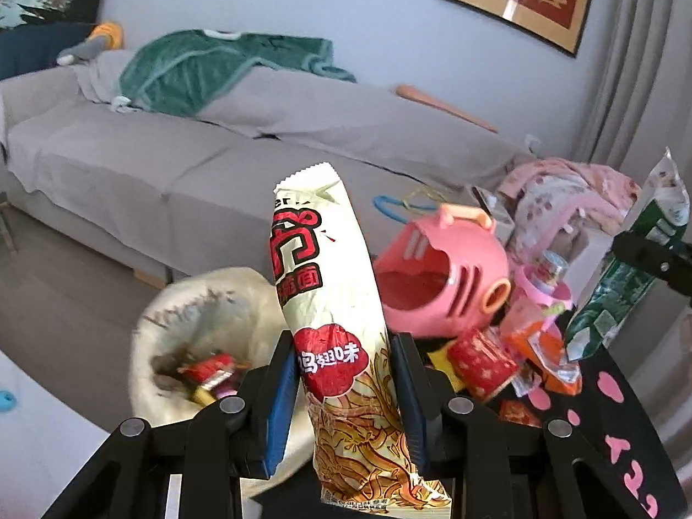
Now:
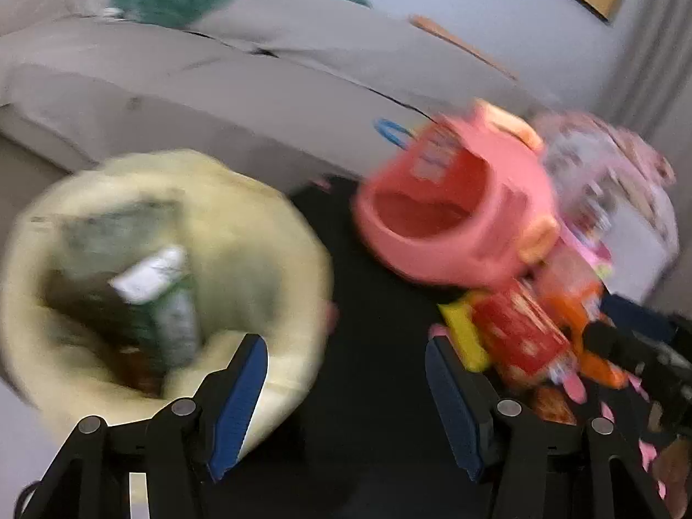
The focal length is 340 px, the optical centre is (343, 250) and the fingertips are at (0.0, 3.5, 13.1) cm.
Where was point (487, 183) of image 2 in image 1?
[447, 268]
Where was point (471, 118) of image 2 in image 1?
[435, 219]
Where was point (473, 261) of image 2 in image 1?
[446, 321]
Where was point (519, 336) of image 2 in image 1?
[479, 367]
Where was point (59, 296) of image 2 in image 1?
[161, 368]
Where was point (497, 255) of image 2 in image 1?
[462, 314]
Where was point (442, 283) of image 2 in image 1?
[428, 337]
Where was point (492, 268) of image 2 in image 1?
[460, 323]
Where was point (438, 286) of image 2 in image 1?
[426, 340]
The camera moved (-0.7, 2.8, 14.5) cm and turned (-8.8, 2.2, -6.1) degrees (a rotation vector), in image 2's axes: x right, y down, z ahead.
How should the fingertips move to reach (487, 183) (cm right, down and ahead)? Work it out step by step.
In image 1: (447, 268)
Lens distortion: too large to triangulate
Depth ≈ 26.1 cm
Right of the camera ≈ 12.0 cm
Down from the camera ≈ -5.5 cm
Offset = (right, down, depth) − fingertips = (12.0, -5.5, 26.1) − (0.0, 3.5, 13.1) = (12.0, -9.0, 13.0) cm
Between the fingers? no
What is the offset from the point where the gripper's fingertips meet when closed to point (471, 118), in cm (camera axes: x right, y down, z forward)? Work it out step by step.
In image 1: (435, 219)
Lens distortion: too large to triangulate
Depth ≈ 27.7 cm
Right of the camera ≈ 11.7 cm
Down from the camera ≈ -12.0 cm
Offset = (right, down, depth) − fingertips = (11.7, -12.0, 27.7) − (0.0, 3.5, 13.1) = (11.7, -15.5, 14.6) cm
Between the fingers? no
